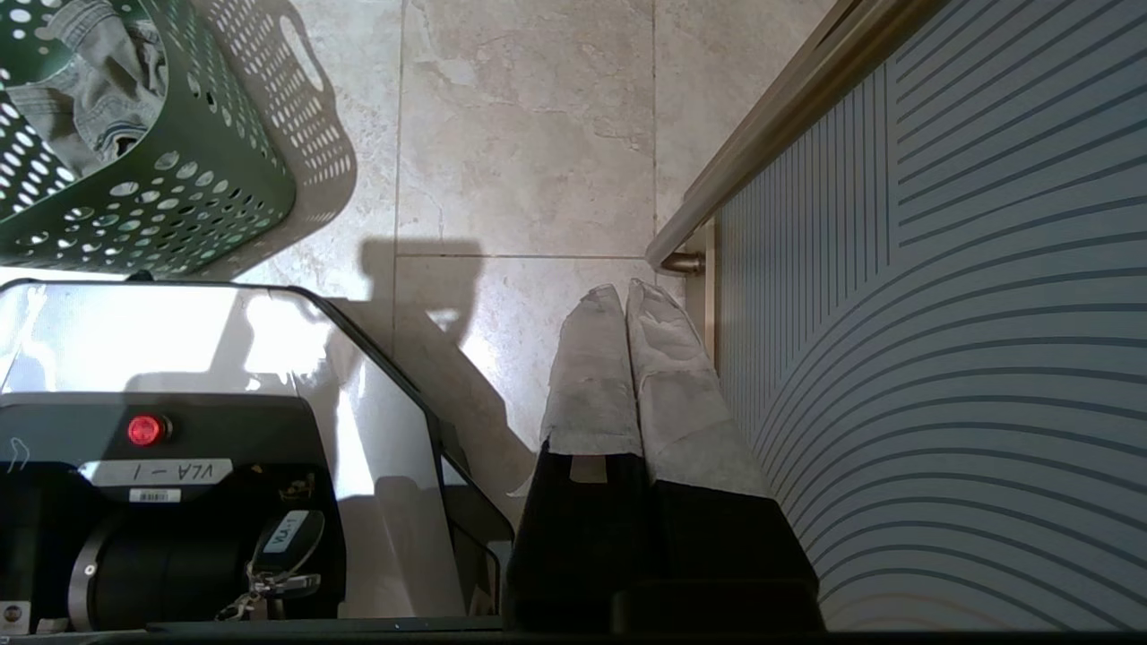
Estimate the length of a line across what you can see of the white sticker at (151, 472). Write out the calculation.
Real span ≈ 12.2 cm
Endpoints: (82, 473), (231, 471)
Apparent span = √((231 − 82)² + (473 − 471)²) = 149 px
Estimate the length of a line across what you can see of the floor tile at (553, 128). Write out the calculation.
Real span ≈ 32.0 cm
Endpoints: (402, 128), (651, 128)
Apparent span = 651 − 402 = 249 px
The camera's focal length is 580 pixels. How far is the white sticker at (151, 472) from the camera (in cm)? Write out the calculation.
Distance = focal length × real span / apparent span = 580 × 12.2 / 149 = 47.5 cm
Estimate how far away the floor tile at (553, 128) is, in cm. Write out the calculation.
Distance = focal length × real span / apparent span = 580 × 32.0 / 249 = 74.5 cm
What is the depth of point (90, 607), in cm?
47.1
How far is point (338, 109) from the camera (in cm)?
73.3
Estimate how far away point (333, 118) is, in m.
0.732
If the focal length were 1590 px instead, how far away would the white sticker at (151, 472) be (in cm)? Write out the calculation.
Distance = focal length × real span / apparent span = 1590 × 12.2 / 149 = 130.2 cm
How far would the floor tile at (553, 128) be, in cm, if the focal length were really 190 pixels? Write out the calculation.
Distance = focal length × real span / apparent span = 190 × 32.0 / 249 = 24.4 cm
